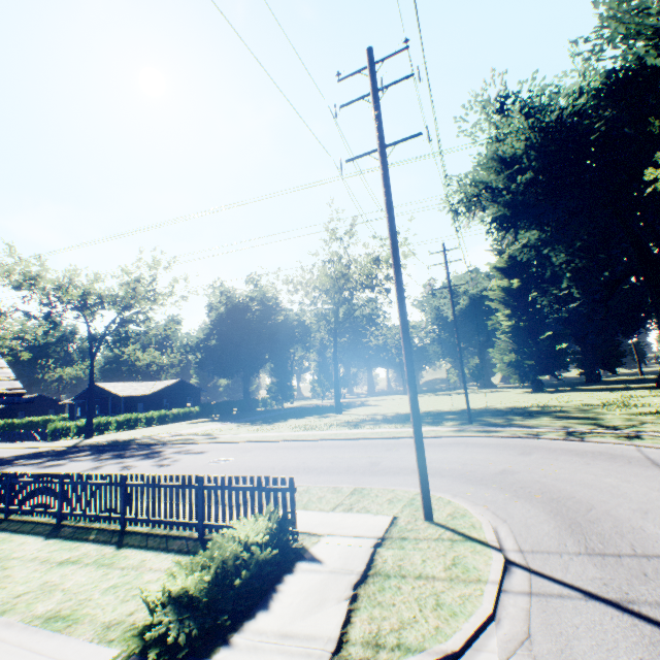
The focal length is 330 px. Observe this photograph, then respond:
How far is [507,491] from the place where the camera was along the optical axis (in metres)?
8.50

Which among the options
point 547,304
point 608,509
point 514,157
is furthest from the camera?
point 547,304

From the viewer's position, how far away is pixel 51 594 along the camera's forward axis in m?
5.59

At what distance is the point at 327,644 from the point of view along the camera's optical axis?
3844 mm

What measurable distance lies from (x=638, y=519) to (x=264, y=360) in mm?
63648

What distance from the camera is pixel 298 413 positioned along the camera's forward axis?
150 ft

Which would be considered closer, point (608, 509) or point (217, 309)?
point (608, 509)

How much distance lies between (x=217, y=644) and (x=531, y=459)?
1113cm

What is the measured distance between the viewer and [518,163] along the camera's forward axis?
107 feet

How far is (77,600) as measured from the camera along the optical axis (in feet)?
17.5

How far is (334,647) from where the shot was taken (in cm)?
379

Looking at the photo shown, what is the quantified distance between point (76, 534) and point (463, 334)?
7792 centimetres

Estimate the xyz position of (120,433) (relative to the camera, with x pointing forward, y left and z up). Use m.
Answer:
(37.06, 23.57, -11.64)

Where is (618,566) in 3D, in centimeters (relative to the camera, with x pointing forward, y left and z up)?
(501, -437, -359)

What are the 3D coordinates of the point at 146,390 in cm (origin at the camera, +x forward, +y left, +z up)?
(5191, 2879, -949)

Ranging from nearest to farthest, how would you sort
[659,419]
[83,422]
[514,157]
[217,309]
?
1. [659,419]
2. [514,157]
3. [83,422]
4. [217,309]

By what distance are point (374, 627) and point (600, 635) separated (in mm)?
2534

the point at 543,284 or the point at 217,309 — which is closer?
the point at 543,284

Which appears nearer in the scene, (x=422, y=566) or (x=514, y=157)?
(x=422, y=566)

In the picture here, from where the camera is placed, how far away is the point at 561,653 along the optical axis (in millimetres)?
3543

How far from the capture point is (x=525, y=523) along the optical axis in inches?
261

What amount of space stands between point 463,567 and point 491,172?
39.4m

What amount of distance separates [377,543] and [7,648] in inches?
215
